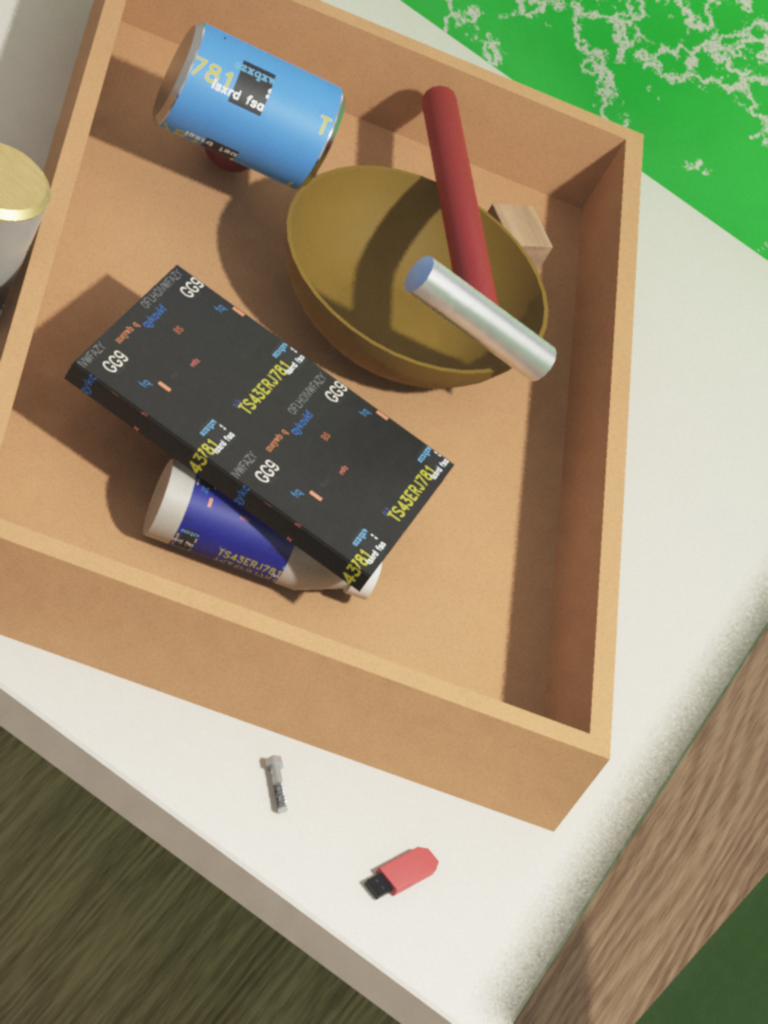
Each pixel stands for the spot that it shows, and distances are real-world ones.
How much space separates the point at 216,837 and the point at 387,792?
12.2 cm

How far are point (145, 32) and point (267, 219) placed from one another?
0.186 metres

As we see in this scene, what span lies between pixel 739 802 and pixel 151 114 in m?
1.393

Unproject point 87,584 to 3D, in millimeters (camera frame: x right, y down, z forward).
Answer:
(-165, 40, 1615)

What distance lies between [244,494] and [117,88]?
16.77 inches

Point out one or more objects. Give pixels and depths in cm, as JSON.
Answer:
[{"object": "hammer", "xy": [468, 252], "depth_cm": 188.7}, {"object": "bowl", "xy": [369, 263], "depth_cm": 198.6}]

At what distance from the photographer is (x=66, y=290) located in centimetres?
185.6

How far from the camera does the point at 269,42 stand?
2.062 metres

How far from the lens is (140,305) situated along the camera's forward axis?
70.10 inches

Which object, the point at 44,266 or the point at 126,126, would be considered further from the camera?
the point at 126,126

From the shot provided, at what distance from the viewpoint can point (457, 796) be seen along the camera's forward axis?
1.711 m

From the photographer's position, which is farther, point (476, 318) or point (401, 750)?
point (476, 318)

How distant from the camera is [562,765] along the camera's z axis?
1.682 metres

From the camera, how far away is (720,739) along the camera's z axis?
10.490ft

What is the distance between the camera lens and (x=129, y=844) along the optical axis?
277.2cm

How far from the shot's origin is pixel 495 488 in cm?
189.9

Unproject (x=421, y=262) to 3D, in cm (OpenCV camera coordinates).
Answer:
(2.4, -15.7, 182.9)

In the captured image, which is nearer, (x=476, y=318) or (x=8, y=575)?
(x=8, y=575)
